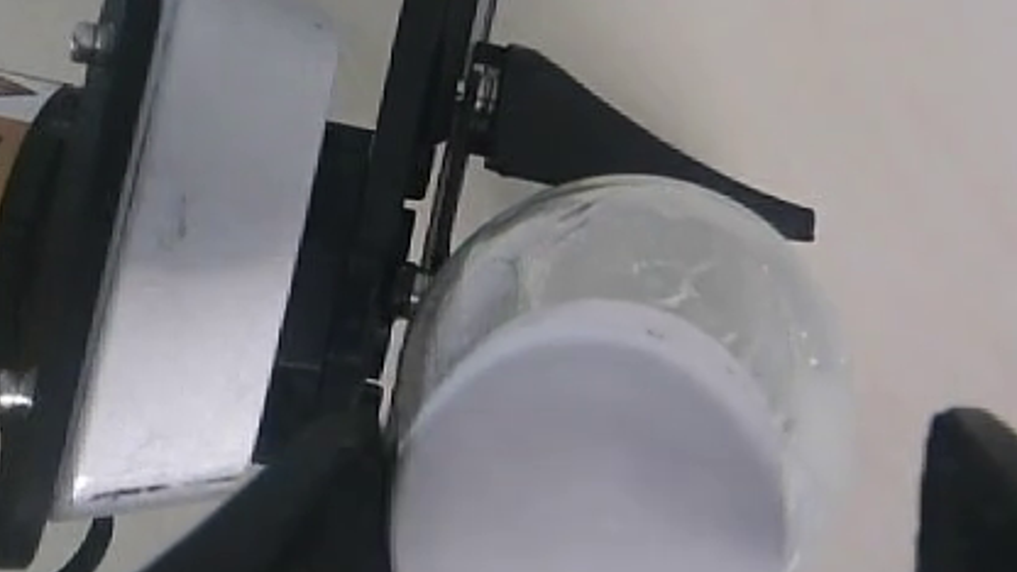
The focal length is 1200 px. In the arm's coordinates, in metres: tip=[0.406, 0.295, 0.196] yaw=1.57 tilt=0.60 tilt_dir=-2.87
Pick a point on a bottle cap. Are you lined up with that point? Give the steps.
Bottle cap: at (590, 519)
Spot straight below the gripper: (663, 503)
Offset right in the image ≈ -0.006 m
Offset up in the image ≈ -0.002 m
Image right, in the arm's axes = (cos(yaw), sin(yaw)) = (cos(1.57), sin(1.57)) = (0.001, 1.000)
Image up, in the arm's axes = (-sin(yaw), cos(yaw)) = (-1.000, 0.001)
Move = offset right × image right + offset up × image up = -0.006 × (0.001, 1.000) + (-0.002) × (-1.000, 0.001) = (0.002, -0.006) m
Target = tip + move = (0.406, 0.295) + (0.002, -0.006) = (0.408, 0.289) m
Distance to move = √(0.002² + (-0.006)²) = 0.006 m
Lined up (within 0.02 m)? 0.006 < 0.02, so yes
